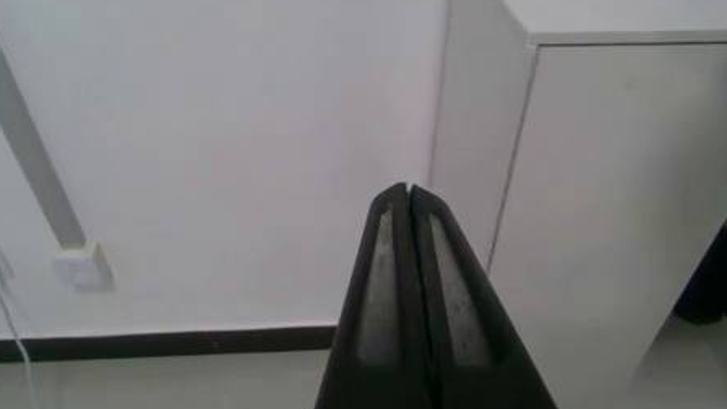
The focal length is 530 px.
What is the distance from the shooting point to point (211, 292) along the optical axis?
0.919 metres

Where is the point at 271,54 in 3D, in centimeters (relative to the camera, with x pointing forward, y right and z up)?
(64.8, -11.1, 18.1)

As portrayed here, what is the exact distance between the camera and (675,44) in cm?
38.0

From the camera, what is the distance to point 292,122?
70.8cm

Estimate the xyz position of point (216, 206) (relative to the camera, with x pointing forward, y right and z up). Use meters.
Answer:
(0.793, -0.220, -0.004)

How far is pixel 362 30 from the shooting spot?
0.635m

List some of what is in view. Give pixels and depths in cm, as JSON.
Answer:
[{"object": "cabinet", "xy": [627, 203], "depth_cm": 48.1}]

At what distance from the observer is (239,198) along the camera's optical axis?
786mm

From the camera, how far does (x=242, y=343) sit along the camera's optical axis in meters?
0.997

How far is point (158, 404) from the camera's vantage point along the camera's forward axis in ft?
3.094

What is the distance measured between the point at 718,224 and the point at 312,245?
1.817ft

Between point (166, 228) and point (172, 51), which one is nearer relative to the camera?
point (172, 51)

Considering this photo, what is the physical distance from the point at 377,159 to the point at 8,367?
834 mm

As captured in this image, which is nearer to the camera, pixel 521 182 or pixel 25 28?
pixel 521 182

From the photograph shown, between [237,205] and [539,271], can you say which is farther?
[237,205]

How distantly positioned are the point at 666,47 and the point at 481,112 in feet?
0.548

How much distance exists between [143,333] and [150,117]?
46.9 cm

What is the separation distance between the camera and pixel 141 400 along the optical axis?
0.951 meters
